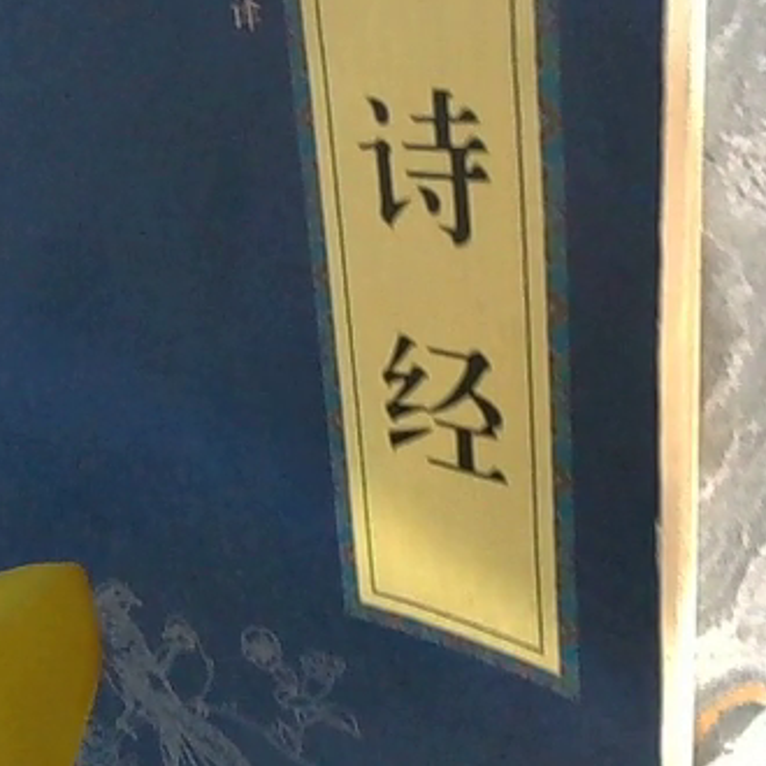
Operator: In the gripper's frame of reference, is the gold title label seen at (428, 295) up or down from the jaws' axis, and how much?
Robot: up 2.4 cm
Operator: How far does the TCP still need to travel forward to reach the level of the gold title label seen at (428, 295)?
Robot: 2.2 cm
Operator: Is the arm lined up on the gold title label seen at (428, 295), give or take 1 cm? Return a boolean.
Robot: false
